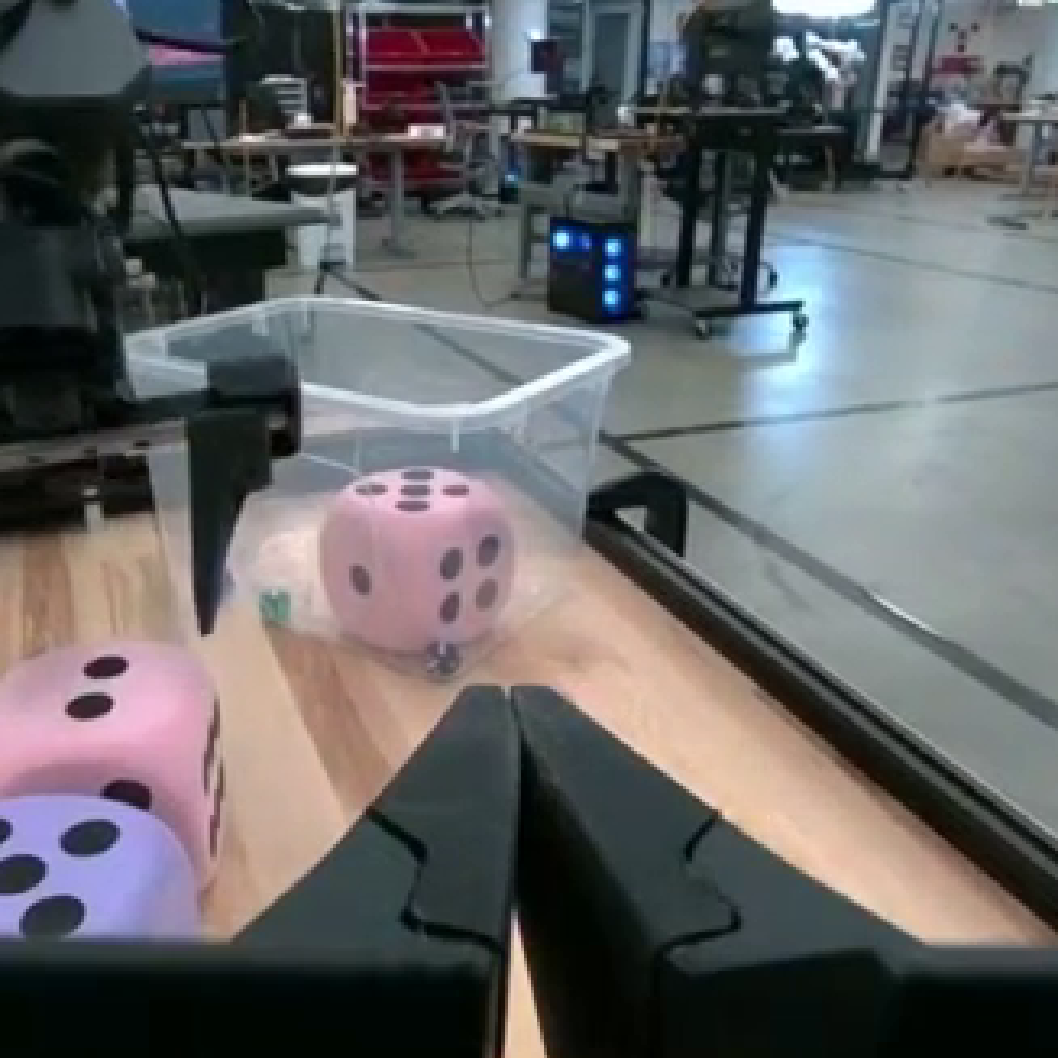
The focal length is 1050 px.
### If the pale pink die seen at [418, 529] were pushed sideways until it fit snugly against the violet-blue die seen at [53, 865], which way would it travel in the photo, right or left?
left

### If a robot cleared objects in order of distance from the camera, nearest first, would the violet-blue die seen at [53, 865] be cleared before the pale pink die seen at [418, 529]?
yes

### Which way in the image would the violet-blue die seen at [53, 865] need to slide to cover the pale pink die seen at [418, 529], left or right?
right

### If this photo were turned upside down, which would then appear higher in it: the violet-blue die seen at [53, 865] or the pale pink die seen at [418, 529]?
the violet-blue die

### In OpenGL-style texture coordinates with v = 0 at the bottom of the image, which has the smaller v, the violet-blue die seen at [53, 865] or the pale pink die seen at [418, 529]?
the violet-blue die

